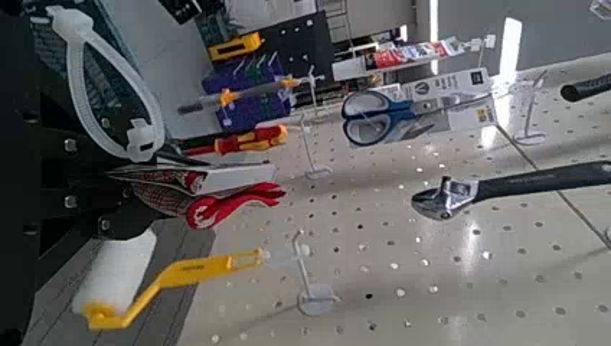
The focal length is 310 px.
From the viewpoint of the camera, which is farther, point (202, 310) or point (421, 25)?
point (421, 25)

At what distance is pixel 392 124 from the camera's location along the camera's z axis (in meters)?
0.376

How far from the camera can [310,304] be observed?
291mm

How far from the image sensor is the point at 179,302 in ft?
2.409

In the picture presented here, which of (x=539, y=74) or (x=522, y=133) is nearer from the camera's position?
(x=522, y=133)

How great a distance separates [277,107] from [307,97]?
5.317 feet

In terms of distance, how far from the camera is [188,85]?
255.1 cm

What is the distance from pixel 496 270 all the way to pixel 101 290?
33.5 centimetres

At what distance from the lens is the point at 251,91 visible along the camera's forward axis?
0.576 m

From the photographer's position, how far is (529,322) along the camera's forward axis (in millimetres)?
238

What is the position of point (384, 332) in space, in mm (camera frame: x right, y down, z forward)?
(64, 131, 257)

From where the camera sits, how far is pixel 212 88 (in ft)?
8.647

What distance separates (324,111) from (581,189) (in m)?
0.407

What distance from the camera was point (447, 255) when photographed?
300mm

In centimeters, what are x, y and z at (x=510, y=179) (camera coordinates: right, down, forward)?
(15.6, 0.3, 23.8)

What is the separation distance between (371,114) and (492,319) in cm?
24.3

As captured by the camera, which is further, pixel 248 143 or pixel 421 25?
pixel 421 25

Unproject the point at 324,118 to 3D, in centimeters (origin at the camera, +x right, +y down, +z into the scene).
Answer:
(3.4, -10.7, 59.1)

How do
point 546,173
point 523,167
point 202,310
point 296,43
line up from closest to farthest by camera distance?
1. point 546,173
2. point 202,310
3. point 523,167
4. point 296,43

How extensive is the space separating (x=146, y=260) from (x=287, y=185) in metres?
0.211

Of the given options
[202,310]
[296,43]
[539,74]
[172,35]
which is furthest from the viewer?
[296,43]

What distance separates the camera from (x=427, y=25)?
4814 millimetres

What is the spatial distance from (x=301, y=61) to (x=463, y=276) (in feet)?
10.445
